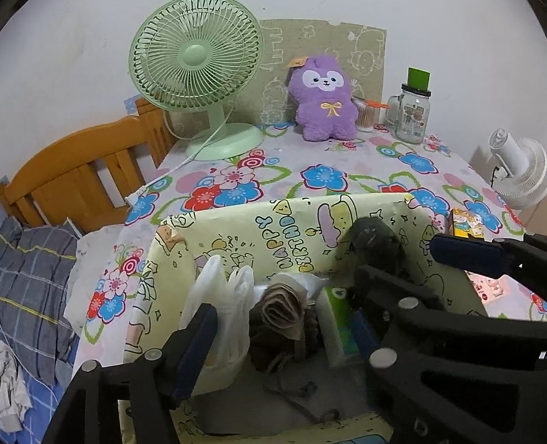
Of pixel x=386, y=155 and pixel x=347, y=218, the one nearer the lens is pixel x=347, y=218.
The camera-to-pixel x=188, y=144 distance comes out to 49.4 centimetres.
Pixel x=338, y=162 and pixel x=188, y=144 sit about 32.5 centimetres from each other.
